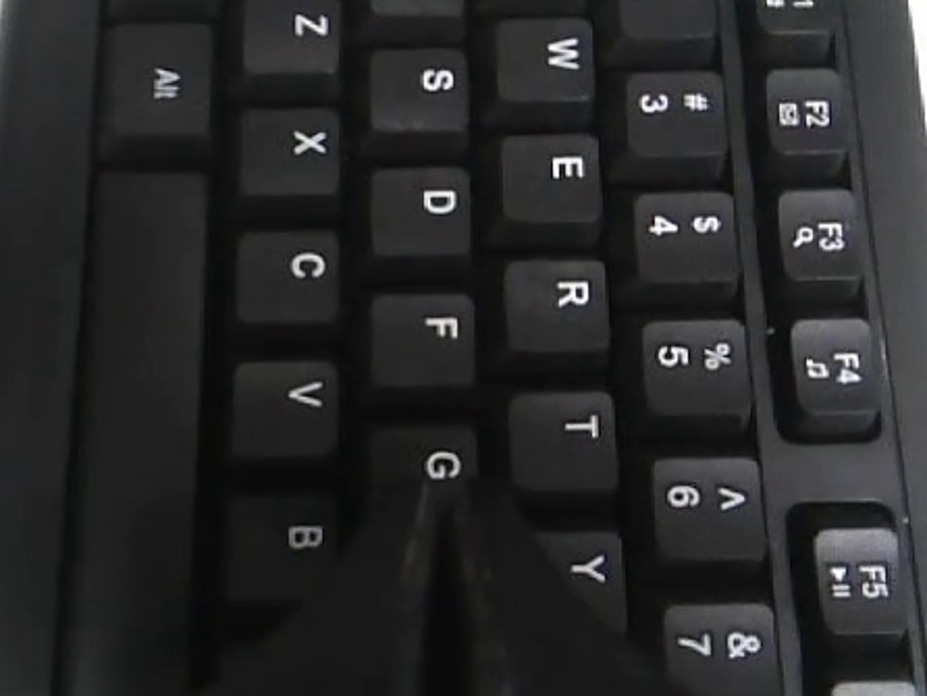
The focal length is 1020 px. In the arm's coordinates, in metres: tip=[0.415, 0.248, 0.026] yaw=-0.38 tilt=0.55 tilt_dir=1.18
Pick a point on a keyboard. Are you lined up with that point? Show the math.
Keyboard: pixel (395, 173)
Where the gripper would land: (436, 597)
Gap right in the picture ≈ -0.007 m
Gap up in the picture ≈ 0.060 m
Picture right, in the arm's axes = (cos(yaw), sin(yaw)) = (cos(-0.38), sin(-0.38)) = (0.929, -0.371)
Picture up, in the arm's axes = (-sin(yaw), cos(yaw)) = (0.371, 0.929)
Move = gap right · picture right + gap up · picture up = -0.007 · (0.929, -0.371) + 0.060 · (0.371, 0.929) = (0.016, 0.058) m
Target = tip + move = (0.415, 0.248) + (0.016, 0.058) = (0.431, 0.306) m
Length of the move = √(0.016² + 0.058²) = 0.060 m
Lined up (within 0.02 m)? 0.060 ≥ 0.02, so no
